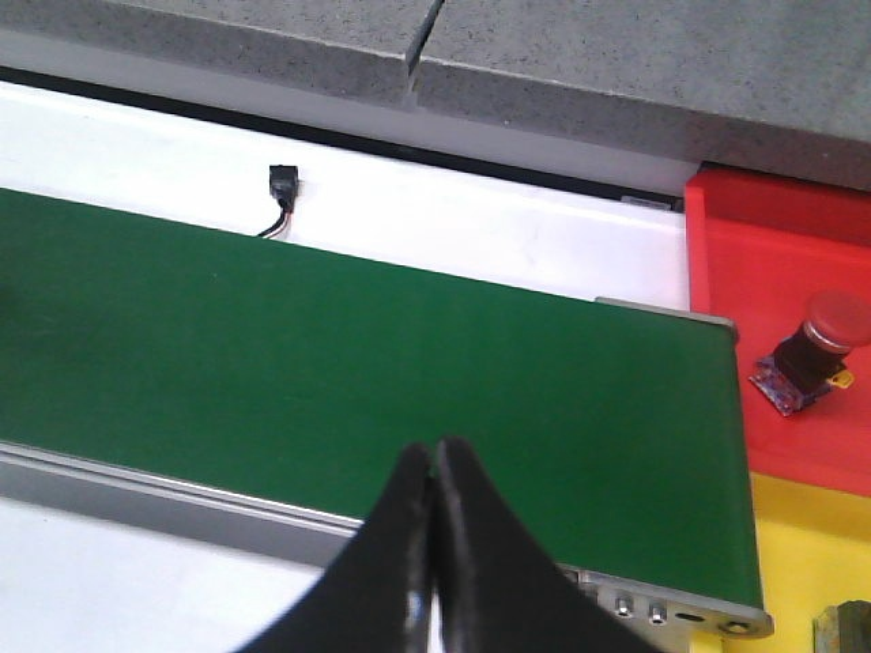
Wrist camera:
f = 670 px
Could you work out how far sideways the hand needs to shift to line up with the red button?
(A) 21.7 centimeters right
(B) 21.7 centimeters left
(A) 21.7 centimeters right
